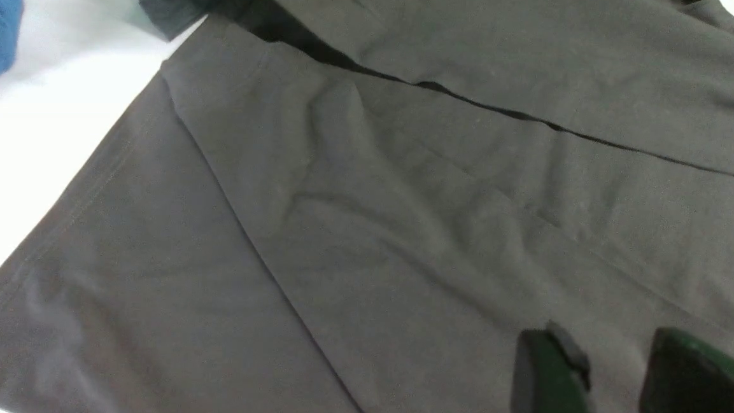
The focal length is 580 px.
The depth of the spot at (x=621, y=150) is 398 millimeters.
The depth of the spot at (x=279, y=277) is 364 millimeters.
The depth of the spot at (x=705, y=174) is 384 millimeters.
The depth of the spot at (x=48, y=102) is 450 millimeters.
The depth of the spot at (x=389, y=314) is 348 millimeters.
